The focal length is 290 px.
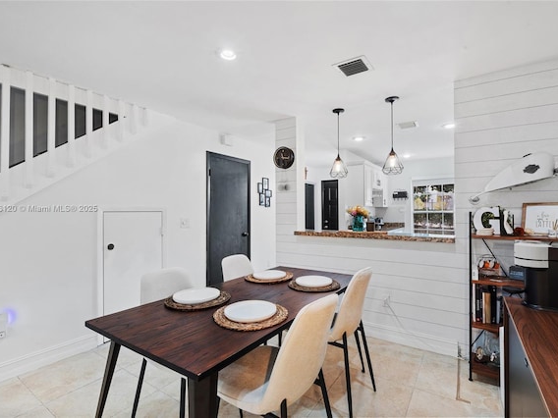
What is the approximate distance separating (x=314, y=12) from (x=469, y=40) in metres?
1.08

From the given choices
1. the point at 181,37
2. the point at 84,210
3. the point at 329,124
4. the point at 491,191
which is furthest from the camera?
the point at 329,124

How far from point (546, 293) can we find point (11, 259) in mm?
3613

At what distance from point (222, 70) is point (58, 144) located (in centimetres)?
164

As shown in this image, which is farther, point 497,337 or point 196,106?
point 196,106

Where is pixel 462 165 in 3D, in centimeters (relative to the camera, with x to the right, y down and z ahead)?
(157, -37, 245)

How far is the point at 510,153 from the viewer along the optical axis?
7.42 feet

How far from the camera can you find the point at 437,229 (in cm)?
627

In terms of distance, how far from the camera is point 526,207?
2137mm

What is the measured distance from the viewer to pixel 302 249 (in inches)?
134

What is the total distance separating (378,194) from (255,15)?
203 inches

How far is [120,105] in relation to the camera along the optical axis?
9.81 feet

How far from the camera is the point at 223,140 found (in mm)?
4157

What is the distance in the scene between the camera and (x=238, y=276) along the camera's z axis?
8.71 ft

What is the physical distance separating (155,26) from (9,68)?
1392mm

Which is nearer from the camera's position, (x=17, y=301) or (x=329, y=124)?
(x=17, y=301)

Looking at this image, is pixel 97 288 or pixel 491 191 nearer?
pixel 491 191

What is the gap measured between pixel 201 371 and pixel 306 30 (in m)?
1.92

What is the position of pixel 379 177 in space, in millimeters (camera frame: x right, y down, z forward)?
(2154, -682, 6160)

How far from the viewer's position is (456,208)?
2.50 m

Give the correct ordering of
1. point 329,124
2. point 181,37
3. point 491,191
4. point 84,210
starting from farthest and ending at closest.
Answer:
1. point 329,124
2. point 84,210
3. point 491,191
4. point 181,37

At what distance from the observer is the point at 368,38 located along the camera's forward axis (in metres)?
1.89

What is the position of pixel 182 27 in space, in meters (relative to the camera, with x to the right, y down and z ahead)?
(-0.60, -1.12, 1.81)
